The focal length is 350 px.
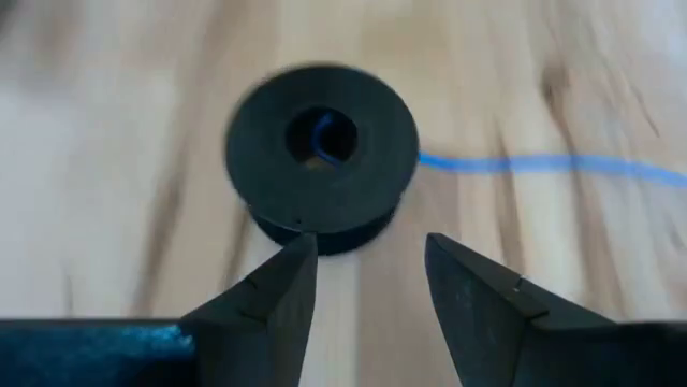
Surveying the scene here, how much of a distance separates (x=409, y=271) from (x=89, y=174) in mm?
137

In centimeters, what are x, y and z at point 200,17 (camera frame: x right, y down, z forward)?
(-6.9, -8.7, 17.0)

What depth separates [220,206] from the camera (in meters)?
0.143

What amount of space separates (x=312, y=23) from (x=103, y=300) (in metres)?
0.152

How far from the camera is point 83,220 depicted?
13.7cm

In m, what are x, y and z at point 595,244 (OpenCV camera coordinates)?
(0.108, 0.021, 0.147)

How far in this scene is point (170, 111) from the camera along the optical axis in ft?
0.501

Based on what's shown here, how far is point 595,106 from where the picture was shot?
0.168 metres

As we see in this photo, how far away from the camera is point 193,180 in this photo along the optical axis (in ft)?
0.475

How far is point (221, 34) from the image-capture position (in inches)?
6.54

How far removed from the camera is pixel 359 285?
13.7 cm

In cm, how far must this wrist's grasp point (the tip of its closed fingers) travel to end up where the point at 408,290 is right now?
3.7

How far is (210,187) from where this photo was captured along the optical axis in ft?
0.474

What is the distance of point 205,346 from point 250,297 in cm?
3.0

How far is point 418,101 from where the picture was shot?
163 millimetres

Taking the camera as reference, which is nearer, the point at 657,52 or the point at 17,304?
the point at 17,304

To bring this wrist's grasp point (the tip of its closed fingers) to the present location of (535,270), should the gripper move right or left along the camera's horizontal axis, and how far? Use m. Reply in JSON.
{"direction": "right", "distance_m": 0.069}

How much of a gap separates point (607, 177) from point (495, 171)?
53mm

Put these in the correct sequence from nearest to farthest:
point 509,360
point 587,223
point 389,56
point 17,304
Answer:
point 509,360
point 17,304
point 587,223
point 389,56

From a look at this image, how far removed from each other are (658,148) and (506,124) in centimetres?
7.4

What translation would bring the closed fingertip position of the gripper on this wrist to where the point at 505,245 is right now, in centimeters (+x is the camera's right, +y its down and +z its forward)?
(5.7, 0.3, 3.5)

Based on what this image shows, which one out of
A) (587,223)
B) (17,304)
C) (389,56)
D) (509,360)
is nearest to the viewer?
(509,360)

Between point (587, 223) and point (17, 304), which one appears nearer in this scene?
point (17, 304)

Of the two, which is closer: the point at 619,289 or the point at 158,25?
the point at 619,289

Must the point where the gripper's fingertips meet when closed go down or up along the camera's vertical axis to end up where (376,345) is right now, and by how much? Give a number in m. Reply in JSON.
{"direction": "down", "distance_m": 0.038}

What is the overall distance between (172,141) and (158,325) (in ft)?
0.430

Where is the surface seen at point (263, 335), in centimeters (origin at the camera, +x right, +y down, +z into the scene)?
(-1.2, 2.2, 5.5)
